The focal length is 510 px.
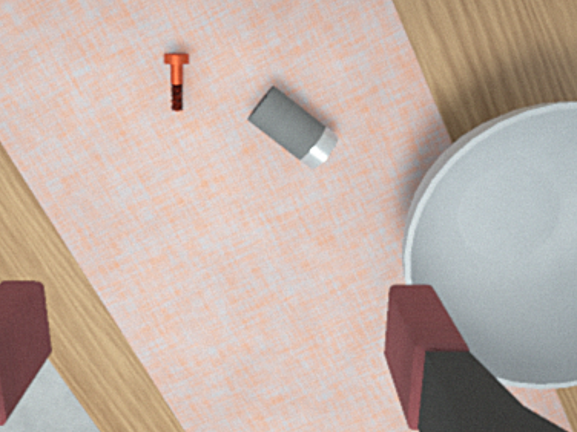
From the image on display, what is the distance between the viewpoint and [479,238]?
1.128 feet

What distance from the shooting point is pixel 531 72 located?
0.310 meters

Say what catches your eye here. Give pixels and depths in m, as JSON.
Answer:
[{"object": "bowl", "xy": [565, 239], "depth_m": 0.343}, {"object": "battery", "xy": [293, 127], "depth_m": 0.292}, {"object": "bolt", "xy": [177, 78], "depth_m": 0.294}]

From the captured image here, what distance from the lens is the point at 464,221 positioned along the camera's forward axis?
0.339 meters

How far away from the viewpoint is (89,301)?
360mm

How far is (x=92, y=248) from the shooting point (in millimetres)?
345

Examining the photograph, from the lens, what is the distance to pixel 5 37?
29.3cm

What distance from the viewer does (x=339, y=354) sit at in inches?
14.89

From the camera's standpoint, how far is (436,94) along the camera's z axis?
12.35 inches
